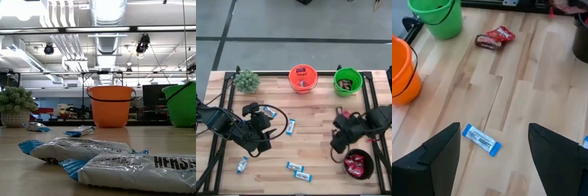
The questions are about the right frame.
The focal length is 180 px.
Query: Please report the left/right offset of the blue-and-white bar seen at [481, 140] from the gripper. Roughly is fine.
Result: left: 5mm
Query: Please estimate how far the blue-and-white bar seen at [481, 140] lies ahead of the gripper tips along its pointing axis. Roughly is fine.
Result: 261mm
